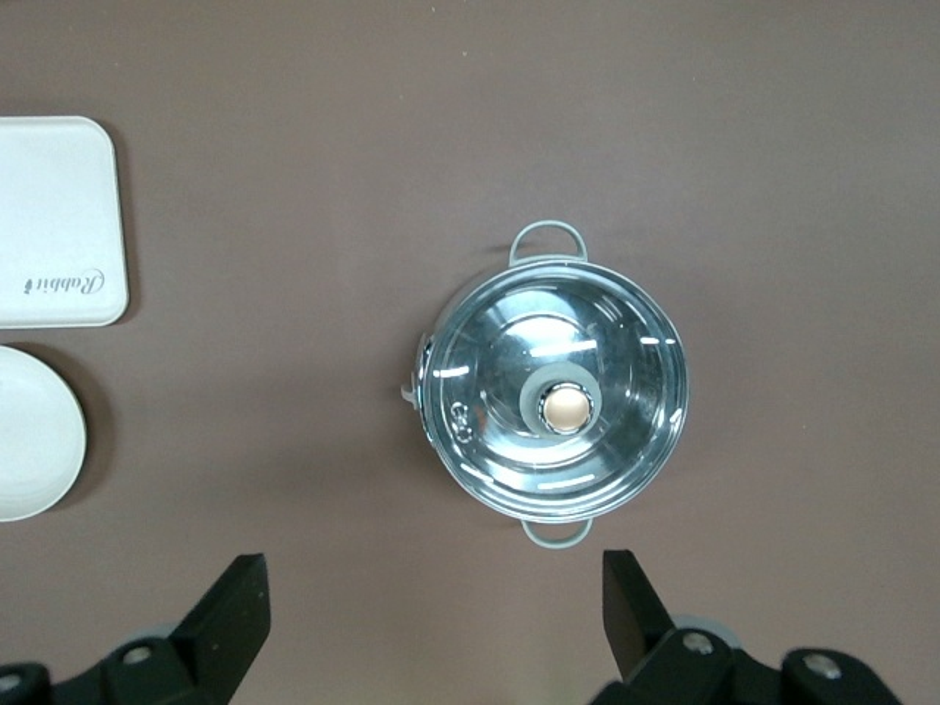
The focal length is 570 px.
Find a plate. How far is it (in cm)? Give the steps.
Position in the image: (40, 411)
Endpoints: (43, 363), (43, 510)
Size in the image = 510 - 363 = 147 px
Actual size ≈ 16.3 cm
Distance = focal length × actual size / size in the image = 570 × 16.3 / 147 = 63.2 cm
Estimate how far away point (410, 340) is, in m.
0.631
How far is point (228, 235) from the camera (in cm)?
61.5
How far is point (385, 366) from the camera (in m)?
0.633
